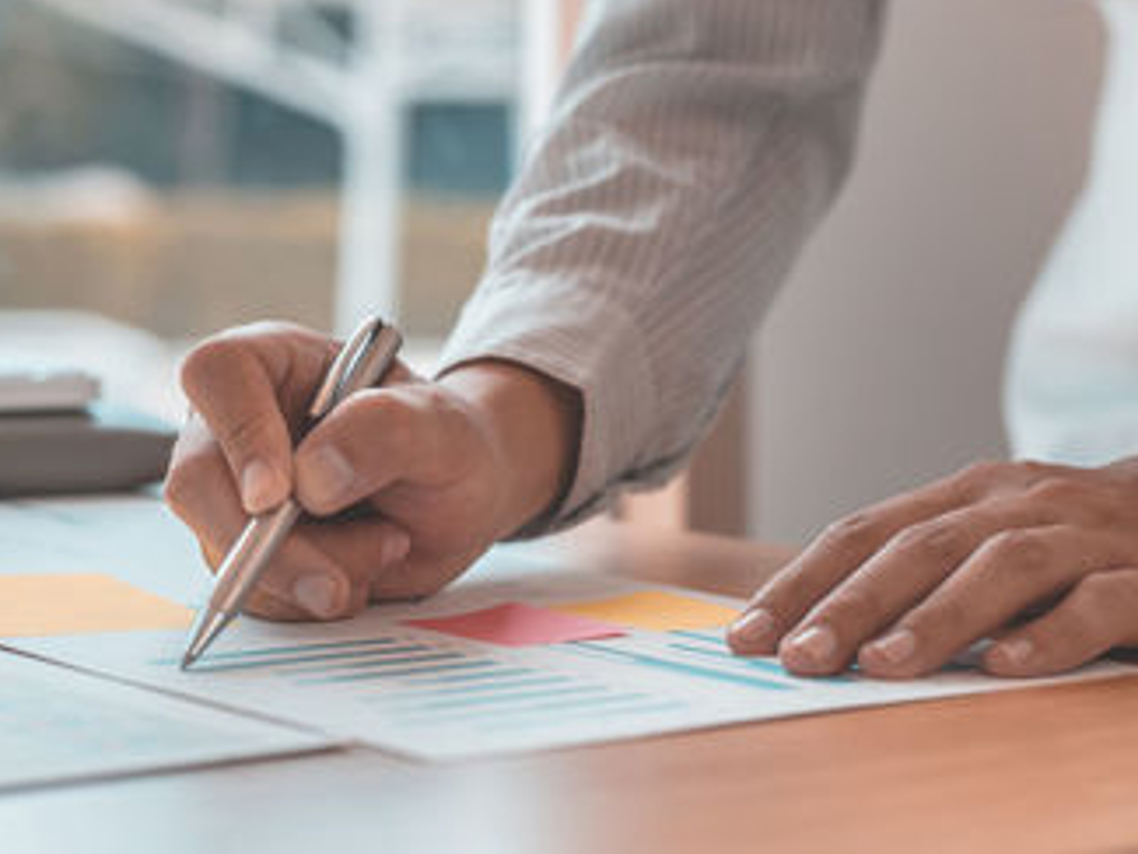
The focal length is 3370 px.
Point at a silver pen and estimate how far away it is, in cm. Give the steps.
Position in the image: (278, 523)
Edge pixels: (187, 666), (383, 323)
Size in the image = √((383 − 187)² + (666 − 323)²) = 395 px
Real size ≈ 9.9 cm
Distance from the camera = focal length × real size ÷ size in the image = 3370 × 9.9 ÷ 395 = 84.5 cm
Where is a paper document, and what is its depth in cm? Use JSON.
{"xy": [418, 659], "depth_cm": 76.6}
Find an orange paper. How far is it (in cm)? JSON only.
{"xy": [26, 603], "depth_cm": 82.3}
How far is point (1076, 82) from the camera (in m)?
1.396
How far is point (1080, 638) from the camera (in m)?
0.764
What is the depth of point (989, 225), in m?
1.417
